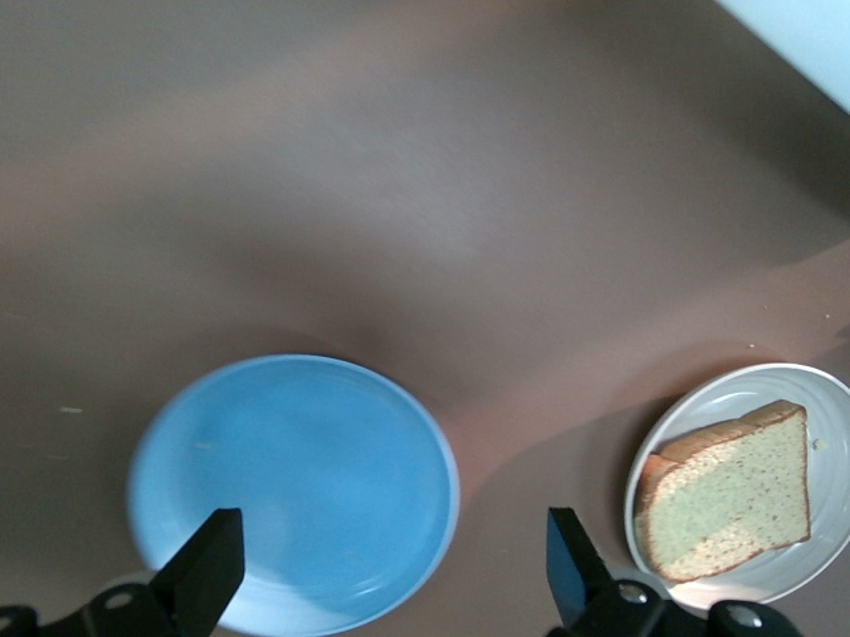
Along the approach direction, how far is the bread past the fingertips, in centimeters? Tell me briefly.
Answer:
19.6 cm or so.
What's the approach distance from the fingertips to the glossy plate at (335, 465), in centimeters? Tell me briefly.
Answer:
Roughly 17.6 cm.
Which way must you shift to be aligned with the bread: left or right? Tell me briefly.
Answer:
My answer: right.
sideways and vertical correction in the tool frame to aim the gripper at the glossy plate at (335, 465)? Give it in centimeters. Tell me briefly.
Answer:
It's 5.3 cm to the left and 4.8 cm down.
